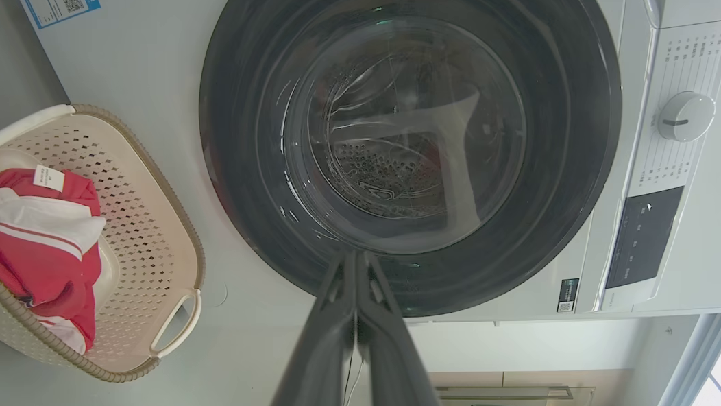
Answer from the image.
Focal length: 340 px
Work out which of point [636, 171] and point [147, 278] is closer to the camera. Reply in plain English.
In the depth comparison of point [636, 171] and point [147, 278], the closer one is point [636, 171].
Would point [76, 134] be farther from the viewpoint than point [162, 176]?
No.
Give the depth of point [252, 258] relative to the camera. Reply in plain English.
In camera coordinates, point [252, 258] has a depth of 518 mm.
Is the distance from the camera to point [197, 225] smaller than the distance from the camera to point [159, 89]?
No.
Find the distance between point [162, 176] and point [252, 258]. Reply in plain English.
Going straight from point [162, 176] to point [252, 258] covers 171 mm.
